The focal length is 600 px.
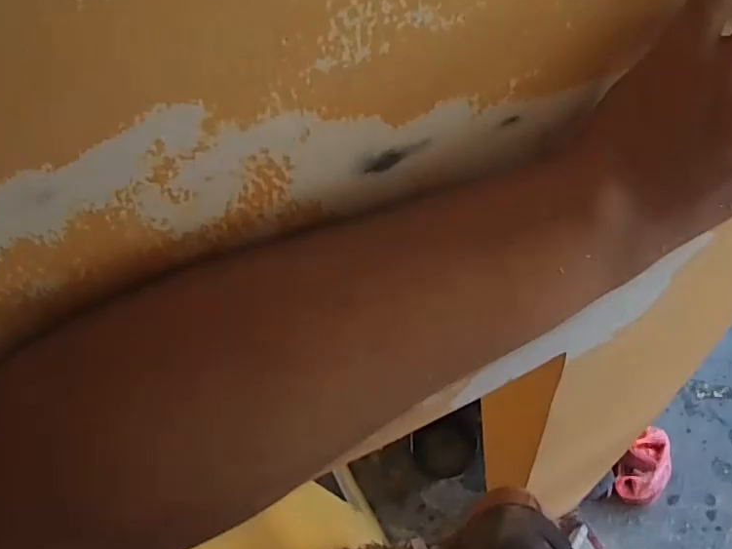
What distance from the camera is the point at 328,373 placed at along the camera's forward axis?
0.17 meters

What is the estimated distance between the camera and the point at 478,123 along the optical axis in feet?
0.66

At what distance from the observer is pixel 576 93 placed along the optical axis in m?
0.20

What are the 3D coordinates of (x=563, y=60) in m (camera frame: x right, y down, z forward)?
(0.066, -0.073, 0.188)

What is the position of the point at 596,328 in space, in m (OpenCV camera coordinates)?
(0.176, 0.044, 0.437)

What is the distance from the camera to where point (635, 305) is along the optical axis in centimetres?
43.2

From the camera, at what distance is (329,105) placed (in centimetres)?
17.0

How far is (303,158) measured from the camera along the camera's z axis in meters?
0.18

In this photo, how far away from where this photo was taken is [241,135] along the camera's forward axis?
16.5 cm

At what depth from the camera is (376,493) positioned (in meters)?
2.68

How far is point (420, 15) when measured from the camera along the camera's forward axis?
6.09 inches
